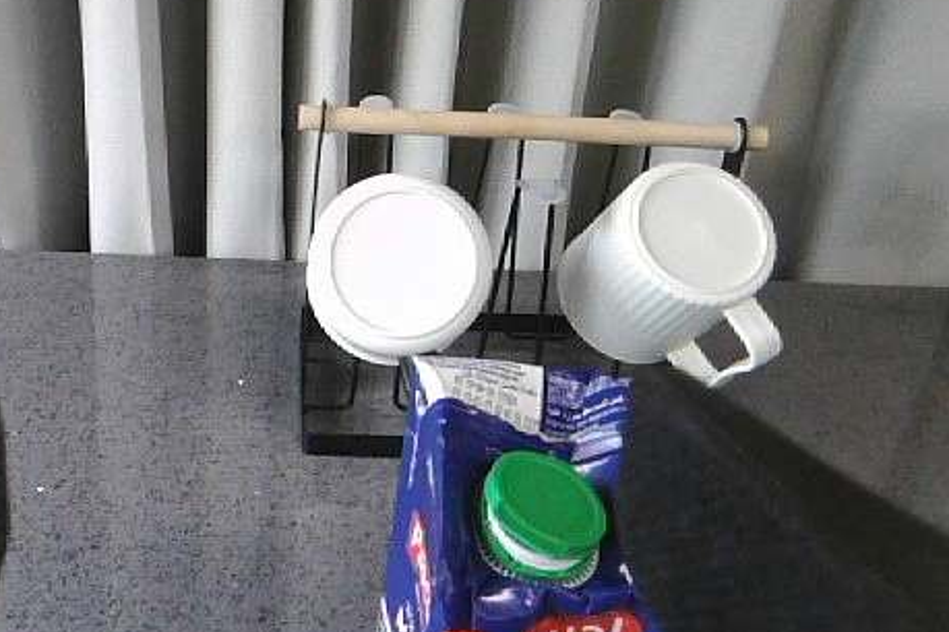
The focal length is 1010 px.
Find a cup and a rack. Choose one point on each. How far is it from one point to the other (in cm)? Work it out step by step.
Cup: at (675, 259), depth ~ 47.3 cm
Rack: at (340, 378), depth ~ 59.6 cm
Difference across the image ~ 17.5 cm
Depth difference = 59.6 - 47.3 = 12.3 cm
Total distance = sqrt(difference across the image**2 + depth difference**2) = sqrt(17.5**2 + 12.3**2) = 21.4 cm
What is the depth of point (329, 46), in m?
0.639
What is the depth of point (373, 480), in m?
0.532
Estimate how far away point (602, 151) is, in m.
0.718
